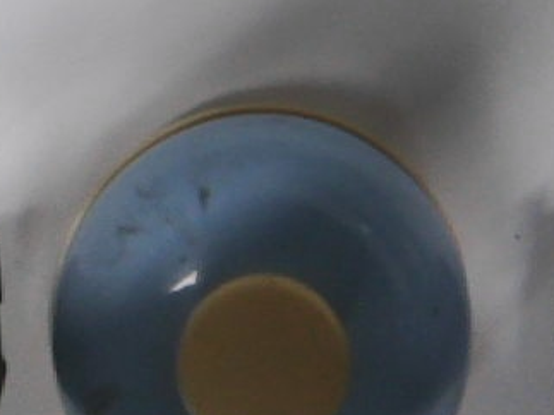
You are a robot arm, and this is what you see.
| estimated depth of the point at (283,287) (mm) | 100 |
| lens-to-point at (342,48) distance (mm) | 140 |
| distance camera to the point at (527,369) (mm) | 145 |
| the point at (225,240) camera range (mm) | 106 |
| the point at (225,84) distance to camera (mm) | 140 |
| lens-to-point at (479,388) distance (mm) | 145 |
